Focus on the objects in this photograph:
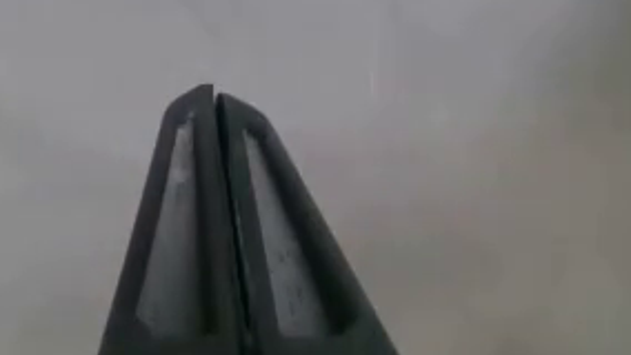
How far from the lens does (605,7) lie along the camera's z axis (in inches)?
11.87

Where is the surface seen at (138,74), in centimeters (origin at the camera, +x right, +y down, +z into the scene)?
(-8.9, -5.2, 35.3)

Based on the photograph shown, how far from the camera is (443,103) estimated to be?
0.337 meters

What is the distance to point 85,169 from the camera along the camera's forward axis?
1.296ft

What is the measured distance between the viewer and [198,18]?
0.330 metres

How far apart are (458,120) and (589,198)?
6.9cm

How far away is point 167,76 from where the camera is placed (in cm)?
35.1

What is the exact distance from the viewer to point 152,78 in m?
0.353

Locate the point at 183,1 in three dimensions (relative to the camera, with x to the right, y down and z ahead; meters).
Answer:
(-0.061, -0.082, 0.326)

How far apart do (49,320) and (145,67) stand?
0.226m

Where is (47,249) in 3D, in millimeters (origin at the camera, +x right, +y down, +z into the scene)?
(-170, 47, 440)

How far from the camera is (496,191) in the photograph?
0.363 meters

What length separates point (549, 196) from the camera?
0.361 meters

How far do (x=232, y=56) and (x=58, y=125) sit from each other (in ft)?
0.371

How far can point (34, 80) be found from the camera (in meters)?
0.365
